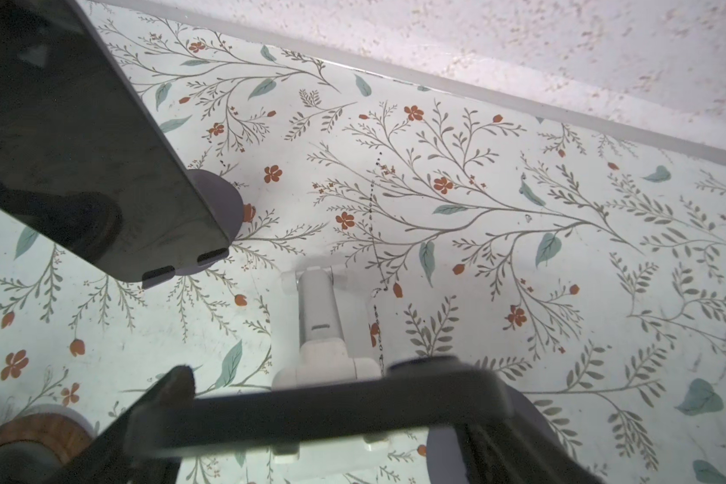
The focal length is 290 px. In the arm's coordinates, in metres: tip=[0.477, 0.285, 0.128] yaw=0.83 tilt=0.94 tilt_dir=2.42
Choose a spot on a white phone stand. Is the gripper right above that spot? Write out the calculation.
White phone stand: pixel (318, 321)
Where the gripper would land: (320, 383)
Offset right in the picture ≈ -0.002 m
Offset up in the picture ≈ 0.025 m
Picture right, in the arm's axes = (cos(yaw), sin(yaw)) = (cos(0.83), sin(0.83)) = (0.675, 0.738)
Picture up, in the arm's axes = (-sin(yaw), cos(yaw)) = (-0.738, 0.675)
Move = offset right · picture right + offset up · picture up = -0.002 · (0.675, 0.738) + 0.025 · (-0.738, 0.675) = (-0.020, 0.015) m
Target = tip + move = (0.477, 0.285) + (-0.020, 0.015) = (0.457, 0.300) m
Distance to move = √((-0.020)² + 0.015²) = 0.025 m
Lined up (within 0.02 m)? 0.025 ≥ 0.02, so no
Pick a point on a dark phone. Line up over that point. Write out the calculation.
Dark phone: pixel (76, 140)
Where the gripper would land: (320, 383)
Offset right in the picture ≈ -0.089 m
Offset up in the picture ≈ 0.074 m
Picture right, in the arm's axes = (cos(yaw), sin(yaw)) = (cos(0.83), sin(0.83)) = (0.675, 0.738)
Picture up, in the arm's axes = (-sin(yaw), cos(yaw)) = (-0.738, 0.675)
Move = offset right · picture right + offset up · picture up = -0.089 · (0.675, 0.738) + 0.074 · (-0.738, 0.675) = (-0.115, -0.016) m
Target = tip + move = (0.477, 0.285) + (-0.115, -0.016) = (0.362, 0.269) m
Distance to move = √((-0.115)² + (-0.016)²) = 0.116 m
Lined up before moving (within 0.02 m)? 0.116 ≥ 0.02, so no
